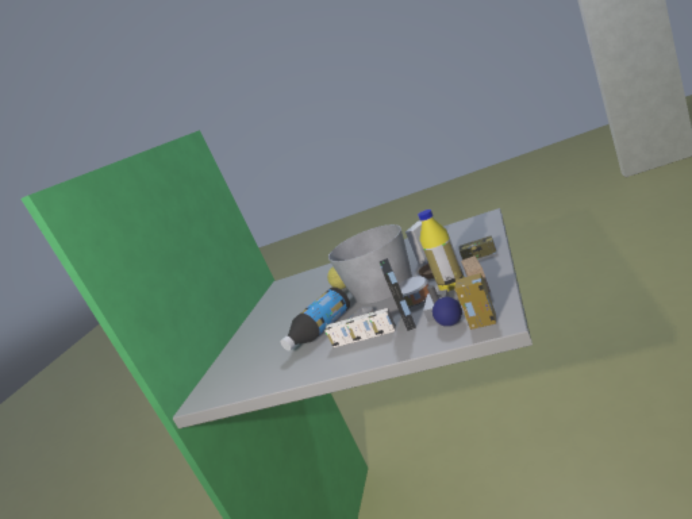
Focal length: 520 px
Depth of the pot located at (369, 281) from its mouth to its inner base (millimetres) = 120
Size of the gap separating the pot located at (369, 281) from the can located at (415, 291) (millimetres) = 25
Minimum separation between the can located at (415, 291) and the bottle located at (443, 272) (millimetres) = 16
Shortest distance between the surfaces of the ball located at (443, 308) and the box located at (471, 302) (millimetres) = 9
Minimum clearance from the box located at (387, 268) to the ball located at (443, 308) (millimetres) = 49
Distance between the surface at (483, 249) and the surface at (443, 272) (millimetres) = 156
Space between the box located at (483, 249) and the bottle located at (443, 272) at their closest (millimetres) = 70
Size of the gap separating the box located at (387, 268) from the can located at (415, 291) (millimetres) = 14
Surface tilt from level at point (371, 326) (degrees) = 89
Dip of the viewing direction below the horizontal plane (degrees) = 17
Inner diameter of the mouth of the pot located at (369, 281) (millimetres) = 187
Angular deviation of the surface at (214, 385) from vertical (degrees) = 90
